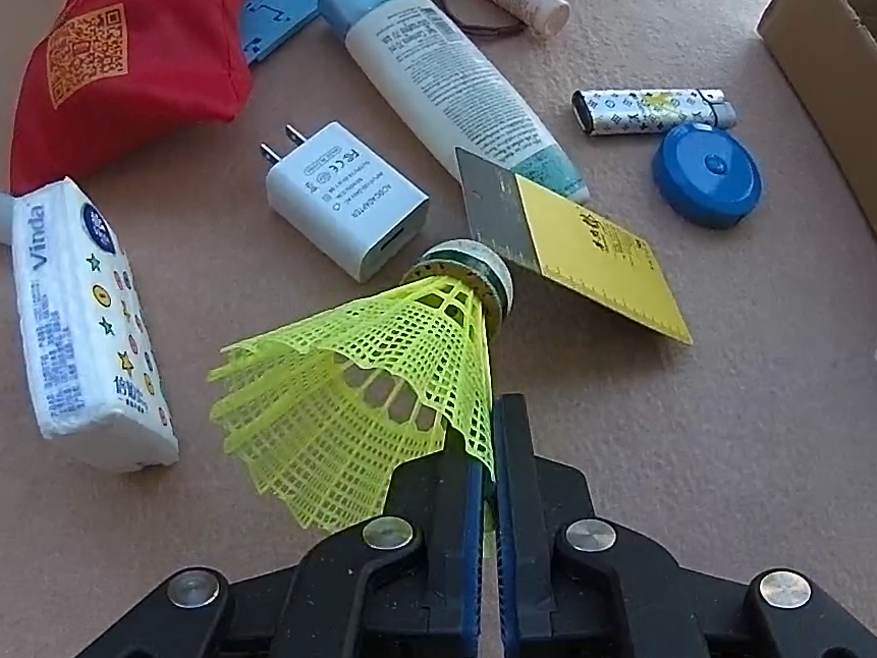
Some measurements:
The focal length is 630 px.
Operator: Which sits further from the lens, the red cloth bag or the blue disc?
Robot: blue disc
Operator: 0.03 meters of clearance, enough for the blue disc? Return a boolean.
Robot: False
